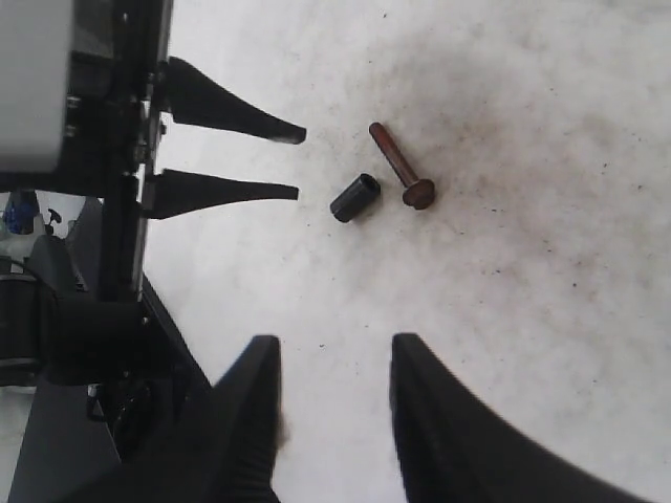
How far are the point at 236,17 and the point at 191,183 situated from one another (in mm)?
308

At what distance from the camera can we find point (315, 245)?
0.385 metres

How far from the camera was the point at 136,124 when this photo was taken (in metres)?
0.236

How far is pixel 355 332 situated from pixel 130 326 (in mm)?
329

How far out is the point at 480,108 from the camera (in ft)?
0.946

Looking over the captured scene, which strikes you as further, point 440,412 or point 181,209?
point 181,209

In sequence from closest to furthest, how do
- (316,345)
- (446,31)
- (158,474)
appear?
1. (158,474)
2. (446,31)
3. (316,345)

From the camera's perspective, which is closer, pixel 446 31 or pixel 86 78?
pixel 86 78

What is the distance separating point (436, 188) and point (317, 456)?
20.9 centimetres

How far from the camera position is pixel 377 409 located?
1.073 ft

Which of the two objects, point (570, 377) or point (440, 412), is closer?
point (440, 412)

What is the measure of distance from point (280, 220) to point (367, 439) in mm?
180

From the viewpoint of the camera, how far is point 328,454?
35.7cm

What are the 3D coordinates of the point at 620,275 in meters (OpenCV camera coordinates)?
(0.126, 0.021, 0.229)

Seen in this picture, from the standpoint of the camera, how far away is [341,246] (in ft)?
1.193

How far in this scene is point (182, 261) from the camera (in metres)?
0.541

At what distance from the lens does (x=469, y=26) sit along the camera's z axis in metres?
0.298

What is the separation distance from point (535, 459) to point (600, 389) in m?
0.191

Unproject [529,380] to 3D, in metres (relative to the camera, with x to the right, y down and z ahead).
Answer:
(0.096, 0.076, 0.255)

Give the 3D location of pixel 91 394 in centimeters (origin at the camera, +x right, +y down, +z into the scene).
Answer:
(-30.3, 20.6, 63.9)

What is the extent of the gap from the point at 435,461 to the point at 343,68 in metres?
0.334

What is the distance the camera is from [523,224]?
26.4 centimetres

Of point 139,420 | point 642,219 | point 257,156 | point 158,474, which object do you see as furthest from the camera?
point 139,420
